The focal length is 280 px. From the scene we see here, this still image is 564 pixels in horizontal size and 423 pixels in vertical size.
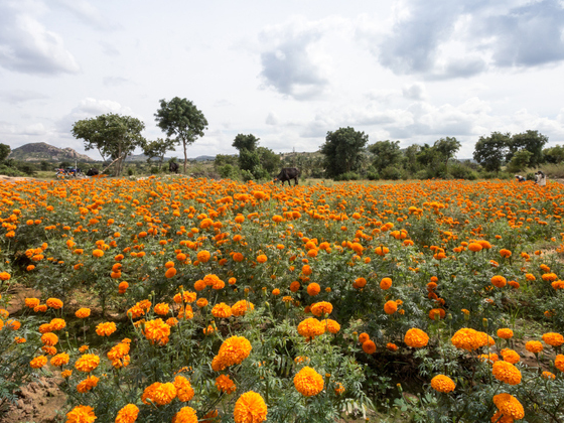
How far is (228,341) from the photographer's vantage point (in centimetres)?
156

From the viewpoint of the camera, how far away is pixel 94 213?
482 cm

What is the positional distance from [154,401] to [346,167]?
133 feet

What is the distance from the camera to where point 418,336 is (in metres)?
2.01

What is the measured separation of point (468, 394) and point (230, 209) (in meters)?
4.07

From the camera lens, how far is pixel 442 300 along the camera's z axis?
3.04m

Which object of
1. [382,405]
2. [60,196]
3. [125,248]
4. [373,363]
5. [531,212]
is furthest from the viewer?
[531,212]

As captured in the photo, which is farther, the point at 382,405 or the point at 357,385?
the point at 382,405

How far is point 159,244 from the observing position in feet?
12.4

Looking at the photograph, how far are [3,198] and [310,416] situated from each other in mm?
6180

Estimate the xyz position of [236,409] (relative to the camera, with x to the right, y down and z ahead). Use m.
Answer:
(-0.22, 0.93, 1.31)

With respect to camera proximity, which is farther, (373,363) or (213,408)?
(373,363)

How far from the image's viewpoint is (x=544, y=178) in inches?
608

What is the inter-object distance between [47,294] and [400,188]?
992cm

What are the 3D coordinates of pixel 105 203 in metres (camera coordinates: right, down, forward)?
(-3.49, -0.15, 5.44)

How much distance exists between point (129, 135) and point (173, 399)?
126 feet

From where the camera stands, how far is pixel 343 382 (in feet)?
6.40

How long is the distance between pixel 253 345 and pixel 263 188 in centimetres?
534

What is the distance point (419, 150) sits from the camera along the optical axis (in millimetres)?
46291

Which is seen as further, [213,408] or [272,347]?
[272,347]

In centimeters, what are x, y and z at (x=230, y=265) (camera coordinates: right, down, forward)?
(-61, 63, 325)

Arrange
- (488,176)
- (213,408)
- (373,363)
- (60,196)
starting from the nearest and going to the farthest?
1. (213,408)
2. (373,363)
3. (60,196)
4. (488,176)

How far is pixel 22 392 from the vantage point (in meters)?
2.30
